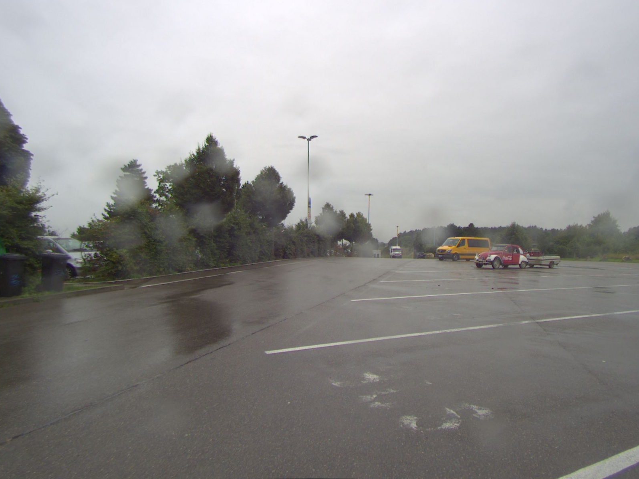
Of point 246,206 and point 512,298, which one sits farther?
point 246,206

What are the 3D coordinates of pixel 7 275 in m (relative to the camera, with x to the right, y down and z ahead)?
(-7.03, 0.78, 8.79)

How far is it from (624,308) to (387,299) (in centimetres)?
550

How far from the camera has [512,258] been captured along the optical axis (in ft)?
82.5

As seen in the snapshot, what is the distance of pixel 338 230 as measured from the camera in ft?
152

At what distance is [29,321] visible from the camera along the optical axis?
9752 mm

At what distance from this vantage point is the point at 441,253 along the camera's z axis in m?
37.7

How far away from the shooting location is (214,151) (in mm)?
19985

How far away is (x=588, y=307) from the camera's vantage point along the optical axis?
9296mm

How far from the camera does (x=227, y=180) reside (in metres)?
19.8

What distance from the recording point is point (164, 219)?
16399 mm

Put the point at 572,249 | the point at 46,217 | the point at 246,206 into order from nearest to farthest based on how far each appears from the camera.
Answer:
the point at 46,217 < the point at 246,206 < the point at 572,249

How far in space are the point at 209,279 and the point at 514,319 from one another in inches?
580

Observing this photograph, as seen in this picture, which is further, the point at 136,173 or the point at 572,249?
the point at 572,249

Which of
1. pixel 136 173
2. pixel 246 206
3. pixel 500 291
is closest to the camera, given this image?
pixel 500 291

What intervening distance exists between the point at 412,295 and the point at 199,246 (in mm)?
13134

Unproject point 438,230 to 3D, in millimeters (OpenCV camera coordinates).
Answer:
(18200, -1243, 60414)

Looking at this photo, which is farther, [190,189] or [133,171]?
[133,171]

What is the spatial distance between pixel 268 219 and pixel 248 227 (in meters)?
4.61

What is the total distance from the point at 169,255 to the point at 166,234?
90cm

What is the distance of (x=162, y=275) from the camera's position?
15.8 m

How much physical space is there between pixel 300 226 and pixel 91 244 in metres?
21.2

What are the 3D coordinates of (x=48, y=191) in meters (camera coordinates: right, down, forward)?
(-6.82, -1.16, 9.82)
